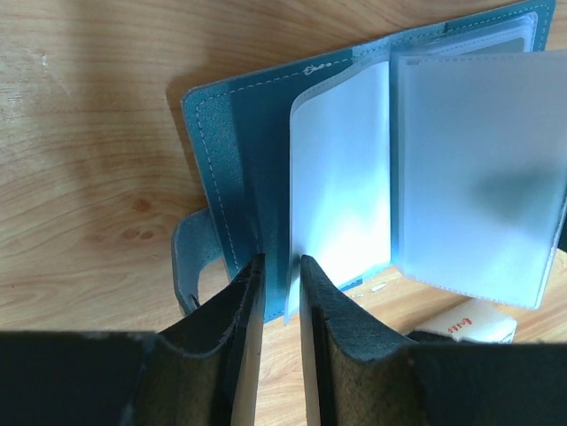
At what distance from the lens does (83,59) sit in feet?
0.33

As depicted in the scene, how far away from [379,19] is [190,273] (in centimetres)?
11.1

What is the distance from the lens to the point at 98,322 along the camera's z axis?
13.8 centimetres

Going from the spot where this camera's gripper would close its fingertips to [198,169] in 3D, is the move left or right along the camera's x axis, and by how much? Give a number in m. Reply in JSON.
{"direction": "left", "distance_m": 0.027}

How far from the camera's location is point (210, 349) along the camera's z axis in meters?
0.07

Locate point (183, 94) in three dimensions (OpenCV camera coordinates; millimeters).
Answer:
(-30, -36, 116)

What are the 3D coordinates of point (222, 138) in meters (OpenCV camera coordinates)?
(-0.019, -0.024, 0.122)

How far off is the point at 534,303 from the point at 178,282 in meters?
0.13

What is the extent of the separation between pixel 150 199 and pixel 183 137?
0.92 inches

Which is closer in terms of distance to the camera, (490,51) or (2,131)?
(2,131)

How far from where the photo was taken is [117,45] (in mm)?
104

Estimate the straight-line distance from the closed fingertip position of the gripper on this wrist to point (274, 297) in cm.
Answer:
1.8

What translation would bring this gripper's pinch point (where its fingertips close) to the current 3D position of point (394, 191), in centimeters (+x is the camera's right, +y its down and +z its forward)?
(4.5, -2.8, 0.4)

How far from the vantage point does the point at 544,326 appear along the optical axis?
31.1cm

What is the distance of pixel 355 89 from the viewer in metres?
0.13

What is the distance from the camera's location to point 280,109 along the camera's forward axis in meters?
0.13

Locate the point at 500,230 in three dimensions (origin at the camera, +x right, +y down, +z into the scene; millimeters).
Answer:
(77, 6, 135)

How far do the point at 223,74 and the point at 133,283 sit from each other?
7.9cm

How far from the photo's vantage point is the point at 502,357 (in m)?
0.03

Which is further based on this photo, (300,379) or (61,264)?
(300,379)

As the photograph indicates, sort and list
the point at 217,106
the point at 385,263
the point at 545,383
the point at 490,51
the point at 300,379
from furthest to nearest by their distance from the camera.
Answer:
the point at 300,379 → the point at 385,263 → the point at 490,51 → the point at 217,106 → the point at 545,383

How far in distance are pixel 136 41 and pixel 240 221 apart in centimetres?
6.5

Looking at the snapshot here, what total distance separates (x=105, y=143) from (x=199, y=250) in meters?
0.05

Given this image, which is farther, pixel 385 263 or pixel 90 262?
pixel 385 263

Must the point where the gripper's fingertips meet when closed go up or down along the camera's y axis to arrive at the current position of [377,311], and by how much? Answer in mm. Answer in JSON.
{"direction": "down", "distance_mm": 34}

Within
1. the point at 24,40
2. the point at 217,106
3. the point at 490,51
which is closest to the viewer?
the point at 24,40

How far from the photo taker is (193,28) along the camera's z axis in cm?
11.0
